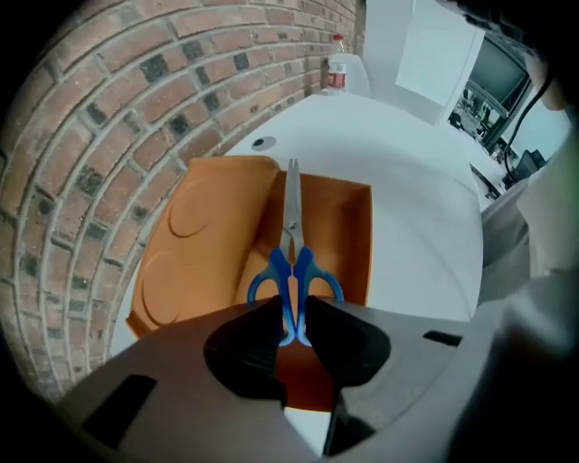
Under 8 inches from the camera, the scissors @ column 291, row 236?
Yes
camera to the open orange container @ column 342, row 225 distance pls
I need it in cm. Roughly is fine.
Approx. 18 centimeters
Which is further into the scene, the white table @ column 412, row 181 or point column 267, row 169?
The white table @ column 412, row 181
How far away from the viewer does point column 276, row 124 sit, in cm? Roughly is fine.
Approx. 32 centimeters
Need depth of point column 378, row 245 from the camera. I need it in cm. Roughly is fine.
Approx. 17 centimeters
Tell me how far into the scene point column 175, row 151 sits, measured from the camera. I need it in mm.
Approx. 198 millimeters
